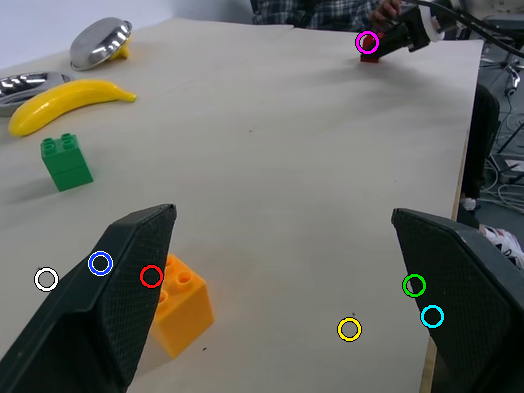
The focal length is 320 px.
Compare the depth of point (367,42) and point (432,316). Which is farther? point (367,42)
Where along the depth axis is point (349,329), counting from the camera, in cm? approx. 17.3 centimetres
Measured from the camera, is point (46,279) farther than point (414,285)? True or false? true
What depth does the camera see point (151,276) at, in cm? approx. 8.1 centimetres
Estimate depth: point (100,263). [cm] approx. 6.4 centimetres
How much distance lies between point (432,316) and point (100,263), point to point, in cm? approx. 7.7 centimetres
